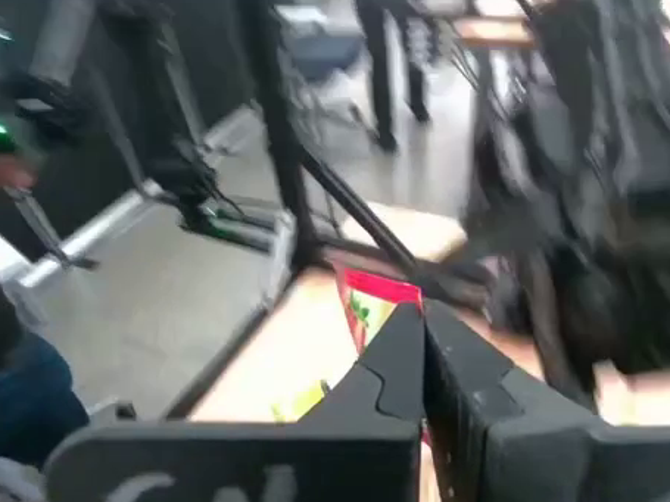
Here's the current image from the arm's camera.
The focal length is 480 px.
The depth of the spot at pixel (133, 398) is 1.638 m.
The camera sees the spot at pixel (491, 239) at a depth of 0.207 m.
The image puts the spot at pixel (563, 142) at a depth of 0.194 m.
